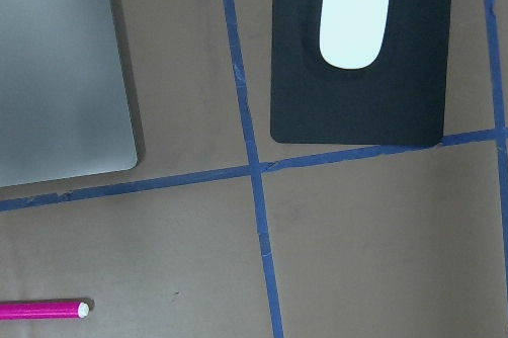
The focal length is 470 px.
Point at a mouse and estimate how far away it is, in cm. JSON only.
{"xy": [354, 30], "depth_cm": 42.3}
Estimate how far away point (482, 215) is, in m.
0.461
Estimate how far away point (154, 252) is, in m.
0.459
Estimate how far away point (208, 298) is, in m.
0.467
